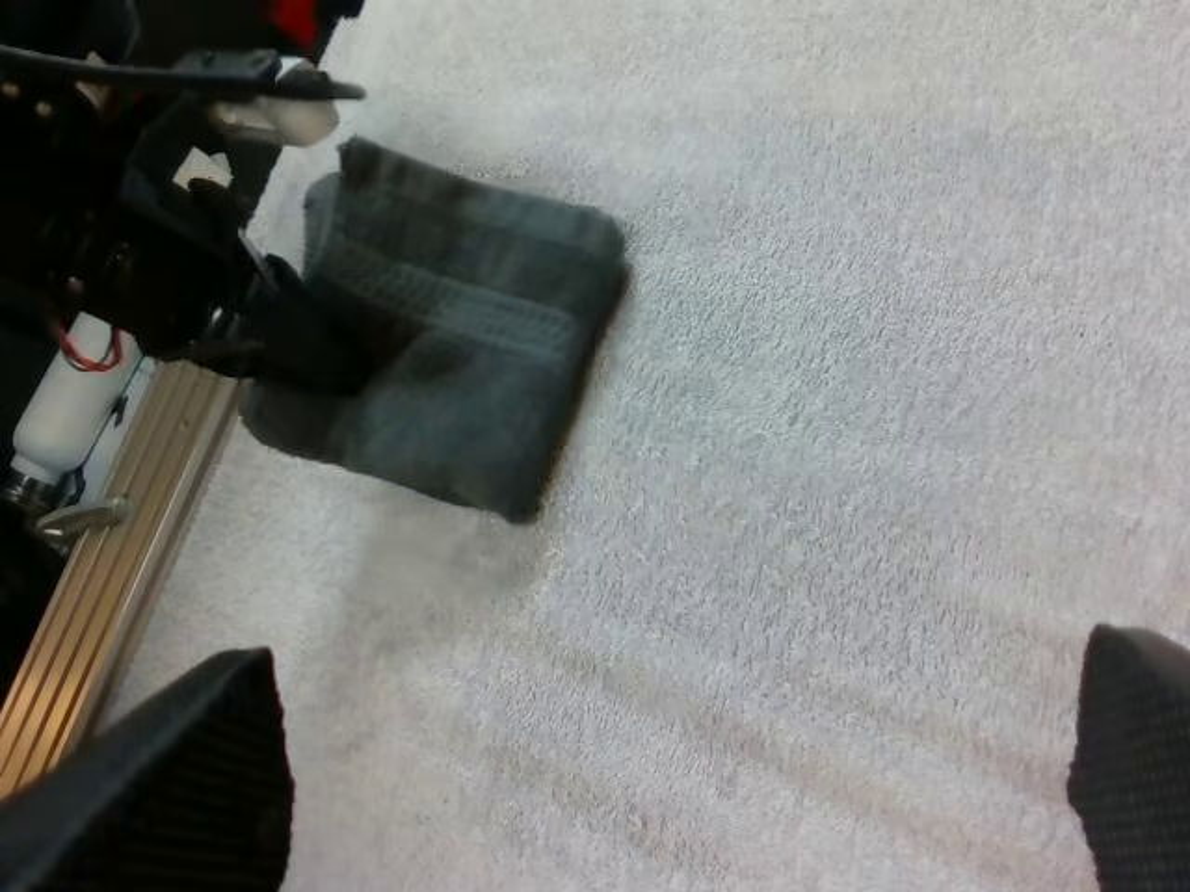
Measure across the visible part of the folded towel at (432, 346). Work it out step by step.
Physical size: about 15.6 cm
Edges: (391, 481), (483, 183)
Apparent size = sqrt((483 - 391)^2 + (481 - 183)^2) = 312 px
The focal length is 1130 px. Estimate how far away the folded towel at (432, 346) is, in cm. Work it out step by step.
Depth = focal length * physical size / apparent size = 1130 * 15.6 / 312 = 56.5 cm
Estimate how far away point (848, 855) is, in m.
0.383
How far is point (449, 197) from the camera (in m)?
0.557
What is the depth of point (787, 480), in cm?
44.7
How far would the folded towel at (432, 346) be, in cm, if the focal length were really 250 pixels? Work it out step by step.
Depth = focal length * physical size / apparent size = 250 * 15.6 / 312 = 12.5 cm
